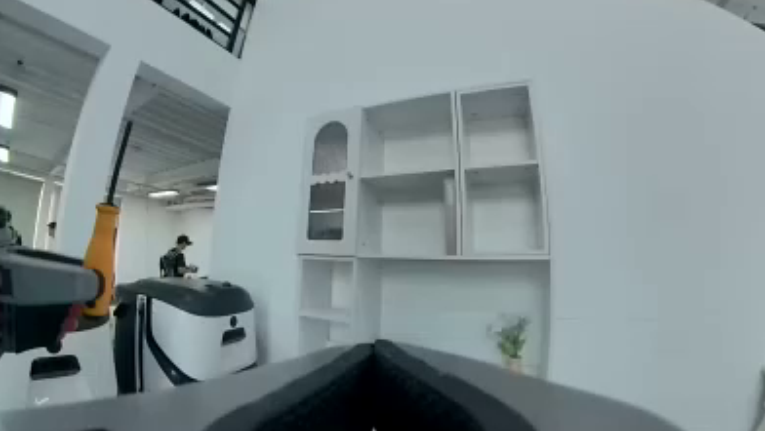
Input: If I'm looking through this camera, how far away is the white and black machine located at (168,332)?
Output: around 106.8 cm
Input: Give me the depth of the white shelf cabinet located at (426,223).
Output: around 126.5 cm
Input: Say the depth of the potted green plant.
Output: around 95.2 cm
